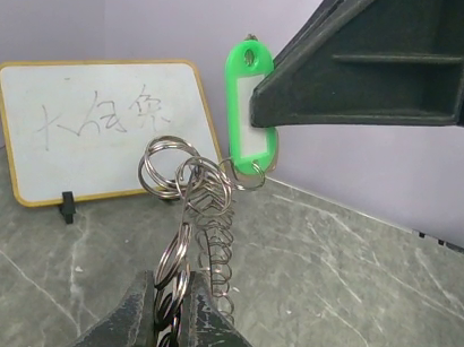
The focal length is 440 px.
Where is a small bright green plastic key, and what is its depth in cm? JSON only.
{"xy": [254, 145], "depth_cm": 17.0}
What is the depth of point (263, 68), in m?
0.161
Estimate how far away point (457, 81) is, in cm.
16.5
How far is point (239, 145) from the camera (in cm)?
16.8
